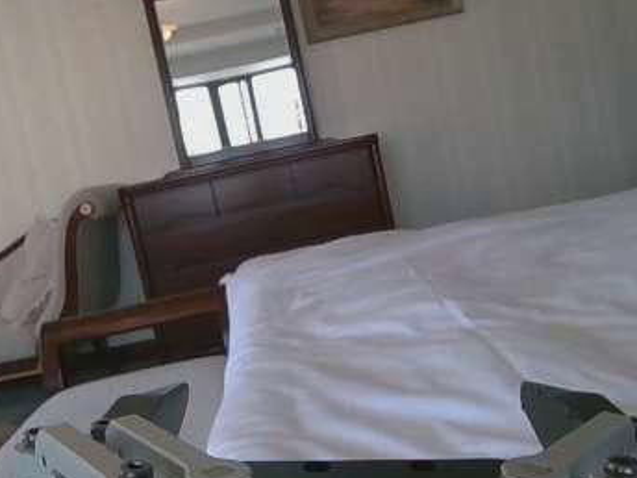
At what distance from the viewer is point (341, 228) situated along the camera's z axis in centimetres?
324.4

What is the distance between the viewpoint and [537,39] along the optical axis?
3.71m

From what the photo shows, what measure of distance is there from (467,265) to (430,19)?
2757 millimetres

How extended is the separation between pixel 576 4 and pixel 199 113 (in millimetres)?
1996

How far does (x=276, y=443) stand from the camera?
633mm

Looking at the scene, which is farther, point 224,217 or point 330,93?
point 330,93

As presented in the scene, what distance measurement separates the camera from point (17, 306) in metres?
3.16

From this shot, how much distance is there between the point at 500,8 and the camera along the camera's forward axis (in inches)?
144.93

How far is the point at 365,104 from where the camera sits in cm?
368.0

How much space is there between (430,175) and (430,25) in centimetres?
75.4

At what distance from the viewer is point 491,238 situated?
4.437ft

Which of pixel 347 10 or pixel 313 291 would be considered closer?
pixel 313 291

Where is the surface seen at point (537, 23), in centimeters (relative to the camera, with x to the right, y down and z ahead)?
(111.8, -110.0, 370.1)

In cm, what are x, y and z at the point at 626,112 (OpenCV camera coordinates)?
(159.9, -65.9, 377.1)

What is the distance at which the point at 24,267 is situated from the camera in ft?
10.68

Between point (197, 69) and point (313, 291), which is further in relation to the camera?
point (197, 69)

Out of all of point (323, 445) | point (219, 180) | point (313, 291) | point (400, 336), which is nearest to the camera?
point (323, 445)

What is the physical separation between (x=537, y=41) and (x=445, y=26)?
485 millimetres

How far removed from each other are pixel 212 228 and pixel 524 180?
1653 millimetres

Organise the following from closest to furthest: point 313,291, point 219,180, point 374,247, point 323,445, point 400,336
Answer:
1. point 323,445
2. point 400,336
3. point 313,291
4. point 374,247
5. point 219,180

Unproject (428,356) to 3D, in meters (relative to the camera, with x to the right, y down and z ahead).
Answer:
(0.115, 0.123, 0.767)

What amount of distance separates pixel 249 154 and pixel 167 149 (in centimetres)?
41.0

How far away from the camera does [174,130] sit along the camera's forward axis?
357.8 cm
